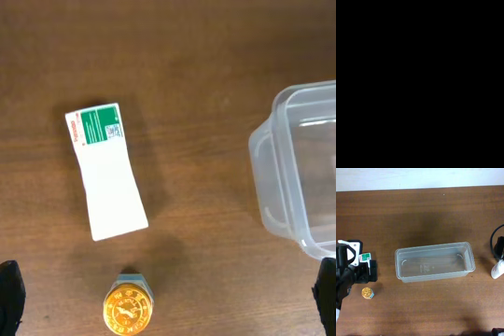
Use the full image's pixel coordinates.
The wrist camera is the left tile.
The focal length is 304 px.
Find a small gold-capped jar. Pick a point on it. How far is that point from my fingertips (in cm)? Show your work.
Where the fingertips would meet: at (170, 276), depth ≈ 9.5 cm
Small gold-capped jar: at (127, 308), depth ≈ 23.9 cm
Forward = object depth - fingertip depth = 23.9 - 9.5 = 14.4 cm
Right of the fingertips ≈ -3.5 cm
Down from the fingertips ≈ 7.7 cm
Total distance = √(forward² + right² + down²) = √(14.4² + (-3.5)² + 7.7²) = 16.7 cm
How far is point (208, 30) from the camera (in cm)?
34.0
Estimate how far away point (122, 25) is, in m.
0.331
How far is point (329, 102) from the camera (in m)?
0.263
